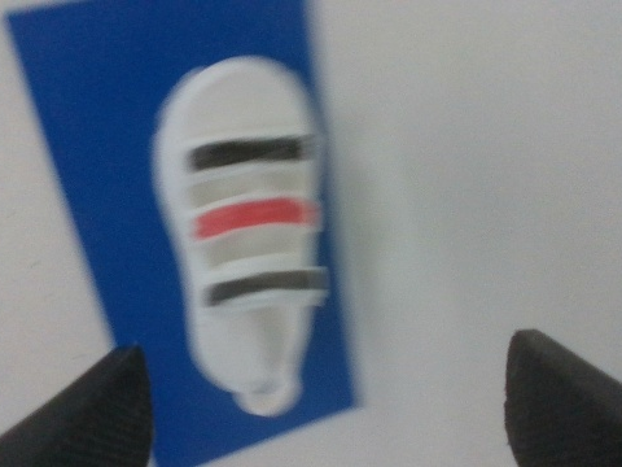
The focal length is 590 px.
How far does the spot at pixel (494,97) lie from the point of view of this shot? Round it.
26 centimetres
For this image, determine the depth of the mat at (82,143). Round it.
21 centimetres
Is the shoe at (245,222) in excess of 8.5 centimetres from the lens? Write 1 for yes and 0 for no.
1
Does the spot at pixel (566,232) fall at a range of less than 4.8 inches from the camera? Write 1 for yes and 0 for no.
0
